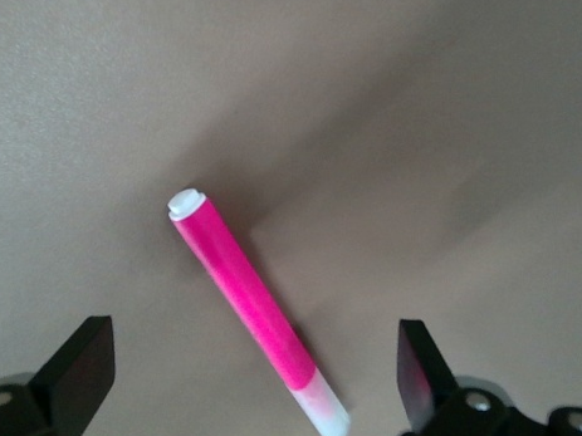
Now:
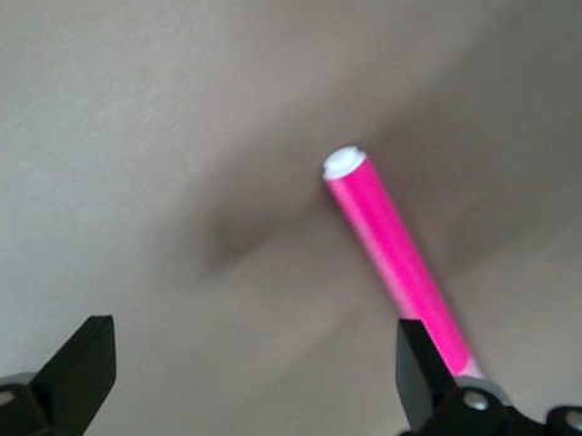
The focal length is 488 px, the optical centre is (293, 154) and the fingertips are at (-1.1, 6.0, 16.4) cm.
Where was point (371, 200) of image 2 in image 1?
[212, 238]
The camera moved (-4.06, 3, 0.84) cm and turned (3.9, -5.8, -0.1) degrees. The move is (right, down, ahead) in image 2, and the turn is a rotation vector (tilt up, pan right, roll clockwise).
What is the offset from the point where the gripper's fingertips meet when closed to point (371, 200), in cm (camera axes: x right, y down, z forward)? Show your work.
Same point in image 1: (212, 238)
Lens distortion: small
Corrected for the turn = (212, 238) rotated by (-3.9, 5.8, 0.1) degrees = (261, 271)
Disparity in x = 261 − 371 = -110 px
Pixels from centre = 261 − 293 = -32 px
Depth = (focal length × move right − pixels from centre × move ahead) / disparity = (488 × (-4.06) − (-32) × 0.84) / (-110) = (-1981.28 − (-26.88)) / (-110) = -1954.4 / (-110) = 17.8 cm
Right of the camera = (x − centre x) × depth / focal length = (371 − 293) × 17.8 / 488 = 2.8 cm
Down from the camera = (y − centre y) × depth / focal length = (200 − 154) × 17.8 / 488 = 1.7 cm
Offset = (right, down, depth) − fingertips = (2.8, 1.7, 17.8) − (-1.1, 6.0, 16.4) = (3.9, -4.3, 1.4) cm
Is that point where the fingertips would close? no
